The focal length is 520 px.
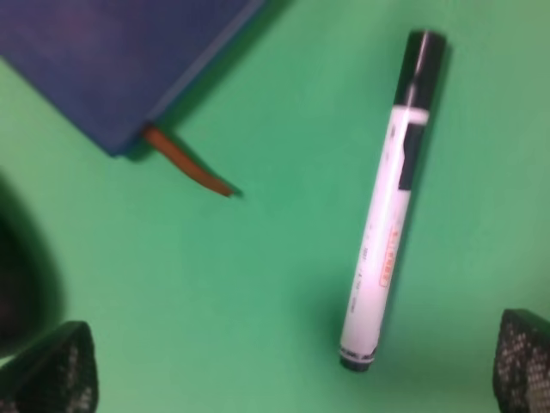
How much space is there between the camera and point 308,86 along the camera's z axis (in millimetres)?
231

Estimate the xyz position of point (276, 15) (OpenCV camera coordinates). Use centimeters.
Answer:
(0.0, -8.2, 22.4)

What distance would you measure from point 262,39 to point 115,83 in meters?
0.065

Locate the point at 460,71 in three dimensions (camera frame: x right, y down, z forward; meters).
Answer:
(0.081, -0.060, 0.232)

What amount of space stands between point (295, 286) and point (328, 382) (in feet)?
0.162

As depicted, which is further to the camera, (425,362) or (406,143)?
(425,362)

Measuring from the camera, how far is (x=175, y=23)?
219 millimetres

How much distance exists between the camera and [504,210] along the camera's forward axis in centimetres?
24.0

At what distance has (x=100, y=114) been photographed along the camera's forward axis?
0.222 m

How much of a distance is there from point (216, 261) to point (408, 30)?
0.133 metres

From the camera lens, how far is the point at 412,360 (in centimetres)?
24.8

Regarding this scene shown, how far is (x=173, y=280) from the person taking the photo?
0.785 feet

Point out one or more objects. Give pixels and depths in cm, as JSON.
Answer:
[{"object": "pen", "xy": [387, 207], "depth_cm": 22.2}, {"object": "ribbon bookmark", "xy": [186, 163], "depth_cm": 22.2}, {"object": "notebook", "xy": [112, 60], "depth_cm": 22.0}]

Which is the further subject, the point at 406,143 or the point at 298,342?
the point at 298,342

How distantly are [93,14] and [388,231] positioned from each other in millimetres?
153

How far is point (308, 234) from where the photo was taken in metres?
0.239

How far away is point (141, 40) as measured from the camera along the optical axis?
21.9cm
